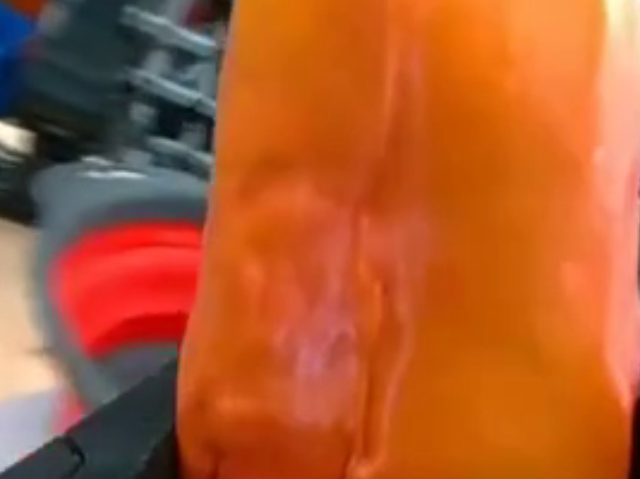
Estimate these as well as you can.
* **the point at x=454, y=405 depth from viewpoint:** 72 millimetres
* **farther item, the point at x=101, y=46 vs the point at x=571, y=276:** the point at x=101, y=46
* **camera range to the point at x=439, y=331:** 72 millimetres
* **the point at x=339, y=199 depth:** 74 millimetres
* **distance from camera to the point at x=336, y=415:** 73 millimetres
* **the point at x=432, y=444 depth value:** 72 millimetres
